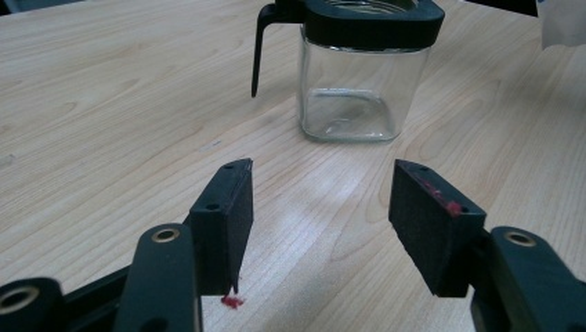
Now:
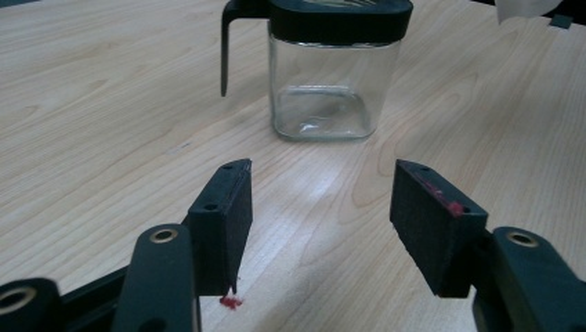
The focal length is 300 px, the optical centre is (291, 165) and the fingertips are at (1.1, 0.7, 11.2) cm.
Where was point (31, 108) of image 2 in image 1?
[70, 105]
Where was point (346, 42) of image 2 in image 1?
[377, 47]
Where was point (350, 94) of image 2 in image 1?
[374, 98]
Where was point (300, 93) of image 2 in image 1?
[325, 95]
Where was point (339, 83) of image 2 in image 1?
[363, 87]
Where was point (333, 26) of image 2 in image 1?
[365, 32]
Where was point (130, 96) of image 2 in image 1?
[162, 94]
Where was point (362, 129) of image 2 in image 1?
[387, 132]
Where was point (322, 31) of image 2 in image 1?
[354, 36]
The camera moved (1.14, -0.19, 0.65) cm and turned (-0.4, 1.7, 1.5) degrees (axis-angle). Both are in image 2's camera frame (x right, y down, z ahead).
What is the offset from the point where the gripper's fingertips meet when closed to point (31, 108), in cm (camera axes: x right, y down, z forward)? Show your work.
Match in image 1: (70, 105)
Lens distortion: small
Corrected for the turn = (70, 105) rotated by (0.4, -1.7, -1.5) degrees = (54, 107)
Shift in x = 54 - 31 = 23 px
Pixels from centre = 54 - 291 = -237 px
Depth = (focal length * move right - pixels from centre * move ahead) / shift = (300 * 1.14 - (-237) * 0.65) / 23 = (342 - (-154.05)) / 23 = 496.05 / 23 = 21.6 cm
Right of the camera: about -19.0 cm
Down from the camera: about -4.1 cm
From the fingertips = (right, down, depth) - fingertips = (-19.0, -4.1, 21.6) - (1.1, 0.7, 11.2) = (-20.1, -4.8, 10.4) cm
Would the fingertips close on that exact spot? no
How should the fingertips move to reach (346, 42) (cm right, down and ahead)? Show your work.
Match in image 1: (377, 47)
Lens distortion: small
Corrected for the turn = (377, 47) rotated by (0.4, -1.7, -1.5) degrees = (365, 43)
Shift in x = 365 - 346 = 19 px
Pixels from centre = 365 - 291 = 74 px
Depth = (focal length * move right - pixels from centre * move ahead) / shift = (300 * 1.14 - 74 * 0.65) / 19 = (342 - 48.1) / 19 = 293.9 / 19 = 15.5 cm
Right of the camera = (x - centre x) * depth / focal length = (346 - 291) * 15.5 / 300 = 2.8 cm
Down from the camera = (y - centre y) * depth / focal length = (42 - 165) * 15.5 / 300 = -6.4 cm
From the fingertips = (right, down, depth) - fingertips = (2.8, -6.4, 15.5) - (1.1, 0.7, 11.2) = (1.7, -7.1, 4.3) cm
Would the fingertips close on that exact spot? no
